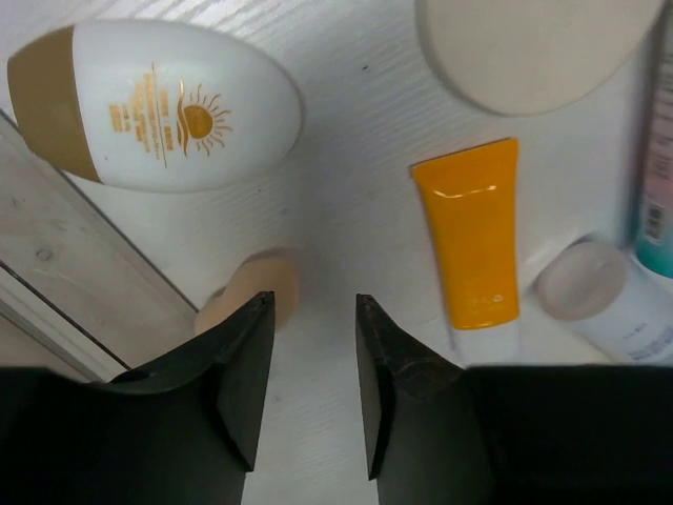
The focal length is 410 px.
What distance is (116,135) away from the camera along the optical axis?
0.145 meters

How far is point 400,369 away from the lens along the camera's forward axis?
0.079 metres

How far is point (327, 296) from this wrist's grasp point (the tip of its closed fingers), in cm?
6.7

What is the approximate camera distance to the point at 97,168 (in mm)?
152

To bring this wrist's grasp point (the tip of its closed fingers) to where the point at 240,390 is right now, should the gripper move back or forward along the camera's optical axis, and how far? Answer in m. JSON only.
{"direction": "back", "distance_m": 0.052}

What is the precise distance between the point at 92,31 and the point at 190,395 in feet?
0.435

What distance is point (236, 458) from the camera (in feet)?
0.313

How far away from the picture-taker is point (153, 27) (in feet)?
0.457

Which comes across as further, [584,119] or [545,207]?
[545,207]

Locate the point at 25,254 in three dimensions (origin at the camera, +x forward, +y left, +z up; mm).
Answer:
(191, 142, 1)

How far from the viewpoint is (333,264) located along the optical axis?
207mm

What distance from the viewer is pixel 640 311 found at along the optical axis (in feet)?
0.599

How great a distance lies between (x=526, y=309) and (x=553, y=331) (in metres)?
0.027

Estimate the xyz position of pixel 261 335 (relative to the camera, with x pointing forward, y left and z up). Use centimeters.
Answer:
(12.4, 2.0, -2.4)

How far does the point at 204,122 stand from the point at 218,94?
1.1 cm

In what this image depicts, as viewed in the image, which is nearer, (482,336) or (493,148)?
(493,148)

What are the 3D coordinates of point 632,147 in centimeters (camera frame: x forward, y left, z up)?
(18.8, -14.0, 5.0)

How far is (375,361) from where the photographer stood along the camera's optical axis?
0.284 ft

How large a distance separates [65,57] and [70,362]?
0.163 metres

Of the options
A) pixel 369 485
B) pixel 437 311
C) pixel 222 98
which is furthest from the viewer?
pixel 369 485

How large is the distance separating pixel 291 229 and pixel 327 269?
28 millimetres

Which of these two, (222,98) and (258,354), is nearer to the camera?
(258,354)

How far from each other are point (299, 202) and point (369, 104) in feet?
0.172

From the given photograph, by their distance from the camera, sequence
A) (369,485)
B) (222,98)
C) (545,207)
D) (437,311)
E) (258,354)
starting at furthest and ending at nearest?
(369,485) > (437,311) > (545,207) > (222,98) > (258,354)

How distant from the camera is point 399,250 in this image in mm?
206

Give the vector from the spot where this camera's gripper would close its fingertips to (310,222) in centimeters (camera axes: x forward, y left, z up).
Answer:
(4.5, 0.3, 3.3)

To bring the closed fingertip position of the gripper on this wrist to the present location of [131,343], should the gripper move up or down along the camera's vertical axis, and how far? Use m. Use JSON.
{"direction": "down", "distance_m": 0.030}
